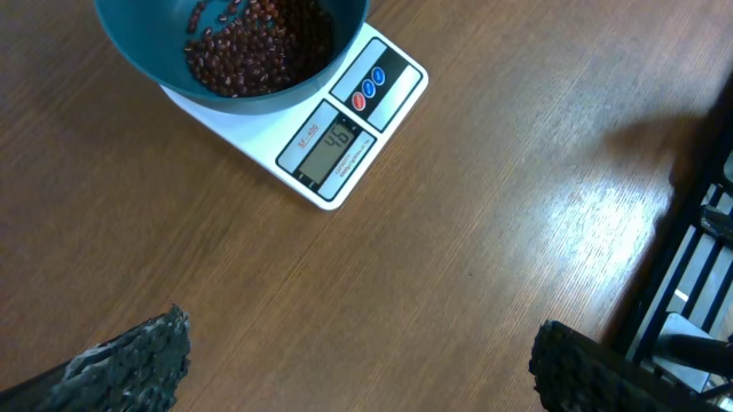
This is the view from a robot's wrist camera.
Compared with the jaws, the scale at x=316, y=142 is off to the left.
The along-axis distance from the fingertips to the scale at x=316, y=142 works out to 0.22 m.
